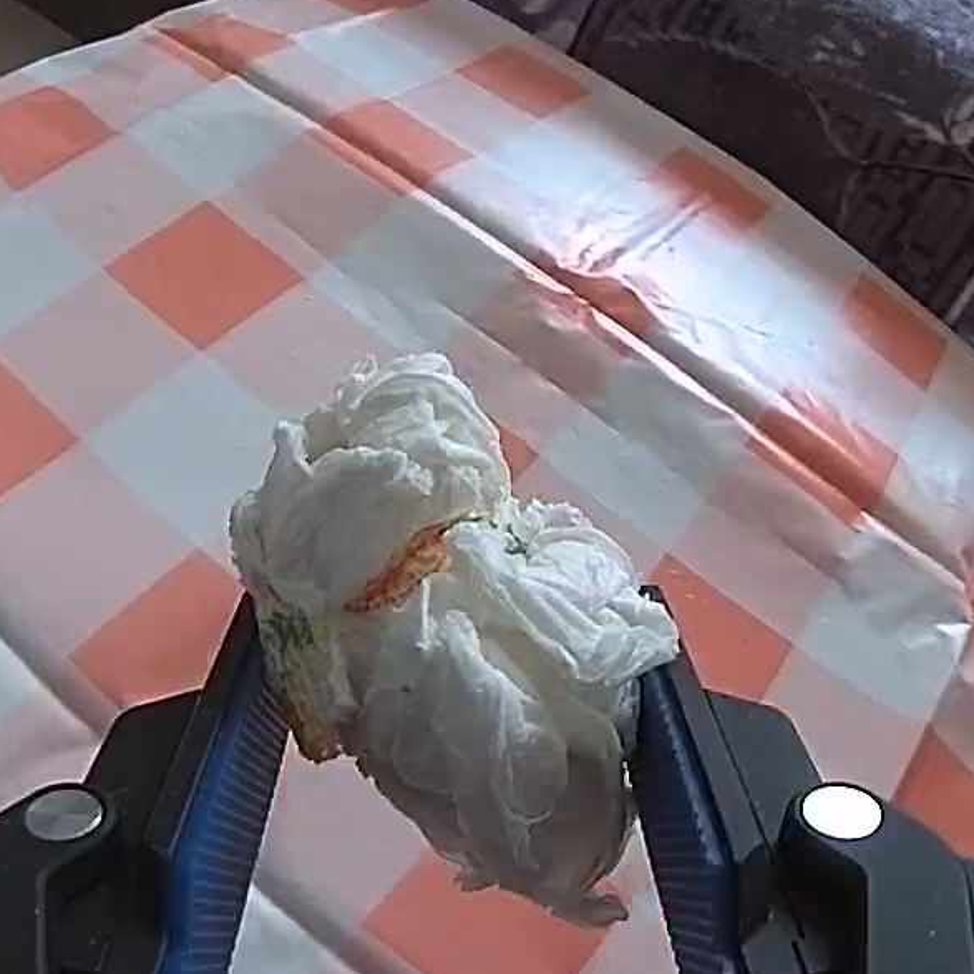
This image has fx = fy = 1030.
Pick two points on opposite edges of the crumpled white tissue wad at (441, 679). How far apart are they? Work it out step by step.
True size ≈ 4.0 cm
Opposite edges: (352, 763), (602, 531)
Apparent size = sqrt((602 - 352)^2 + (763 - 531)^2) = 341 px
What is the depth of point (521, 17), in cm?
58.1
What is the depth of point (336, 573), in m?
0.114
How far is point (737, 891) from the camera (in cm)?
7.0
